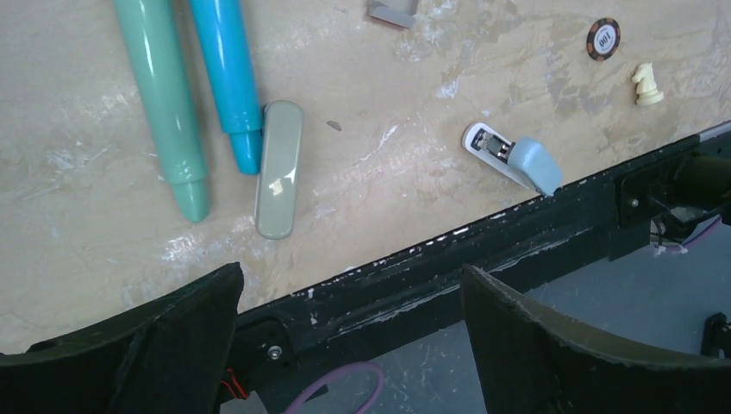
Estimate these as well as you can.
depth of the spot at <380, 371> 40.7 cm
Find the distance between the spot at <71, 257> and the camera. 29.5 cm
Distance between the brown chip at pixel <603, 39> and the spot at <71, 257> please 52.6 cm
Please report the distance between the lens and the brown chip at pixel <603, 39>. 36.9 cm
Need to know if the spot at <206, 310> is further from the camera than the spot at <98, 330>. yes
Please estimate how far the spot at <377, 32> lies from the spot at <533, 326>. 28.6 cm
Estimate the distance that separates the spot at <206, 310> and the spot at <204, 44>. 21.0 cm
